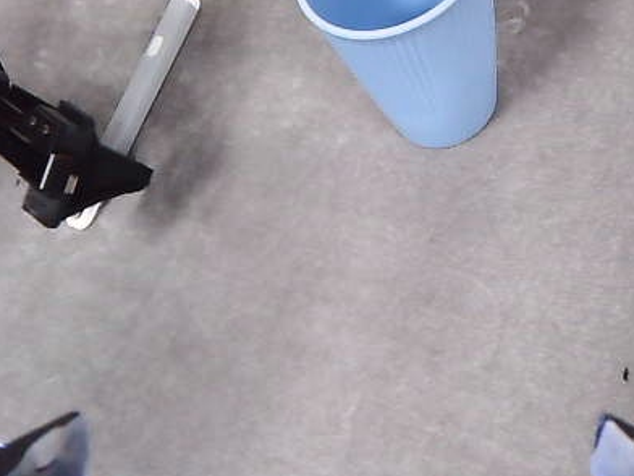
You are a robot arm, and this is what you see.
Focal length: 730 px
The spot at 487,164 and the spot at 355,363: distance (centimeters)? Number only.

12.1

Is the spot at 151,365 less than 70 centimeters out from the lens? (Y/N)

Y

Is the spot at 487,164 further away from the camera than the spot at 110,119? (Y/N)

N

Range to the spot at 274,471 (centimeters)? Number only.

34.3

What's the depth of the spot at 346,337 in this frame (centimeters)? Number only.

35.8

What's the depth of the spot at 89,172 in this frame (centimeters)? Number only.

38.2

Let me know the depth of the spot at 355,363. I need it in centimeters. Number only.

35.1

